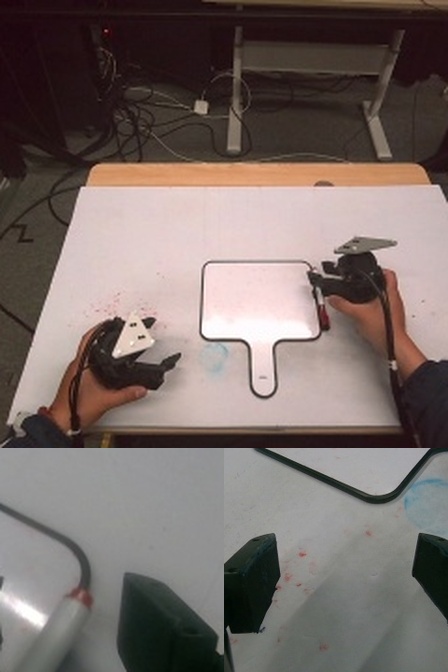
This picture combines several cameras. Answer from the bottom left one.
<question>How much distance lies between the surface at (x=19, y=524) and the surface at (x=129, y=474), point to point? A rough figure will do.</question>
<answer>Around 0.06 m, point to point.</answer>
<question>Pick the nearer of the surface at (x=19, y=524) and the surface at (x=26, y=643).</question>
<answer>The surface at (x=26, y=643), I think.</answer>
<question>Could you estimate how far the surface at (x=166, y=652) is from the camera? A rough figure will do.</question>
<answer>0.08 m or so.</answer>
